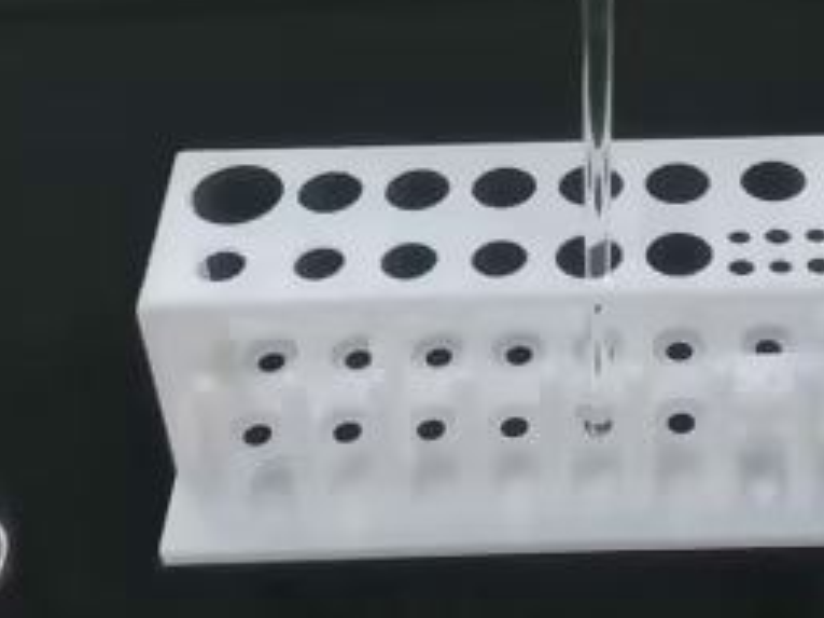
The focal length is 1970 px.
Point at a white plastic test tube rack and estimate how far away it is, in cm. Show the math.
Position in the image: (366, 318)
Opposite edges: (501, 146), (512, 551)
Size in pixels = √((512 - 501)² + (551 - 146)²) = 405 px
True size ≈ 13.1 cm
Distance from the camera = focal length × true size / size in pixels = 1970 × 13.1 / 405 = 63.7 cm
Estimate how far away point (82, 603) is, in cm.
62.9
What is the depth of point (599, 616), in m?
0.623
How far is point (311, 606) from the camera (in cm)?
62.7
